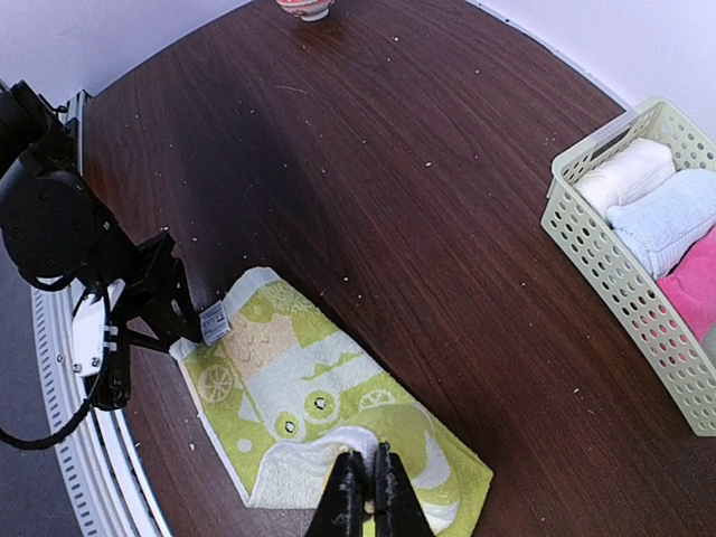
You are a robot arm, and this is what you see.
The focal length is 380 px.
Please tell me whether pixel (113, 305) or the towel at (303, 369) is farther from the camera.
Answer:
Farther: the towel at (303, 369)
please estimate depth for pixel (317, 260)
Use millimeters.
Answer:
Looks like 360 mm.
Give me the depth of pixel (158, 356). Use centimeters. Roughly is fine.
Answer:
The depth is 34 cm.
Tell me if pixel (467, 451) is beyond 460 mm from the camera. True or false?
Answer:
False.
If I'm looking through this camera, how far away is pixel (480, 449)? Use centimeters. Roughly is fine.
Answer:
Pixel (480, 449) sits about 27 cm away.
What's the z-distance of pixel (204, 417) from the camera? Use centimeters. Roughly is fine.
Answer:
The depth is 31 cm.
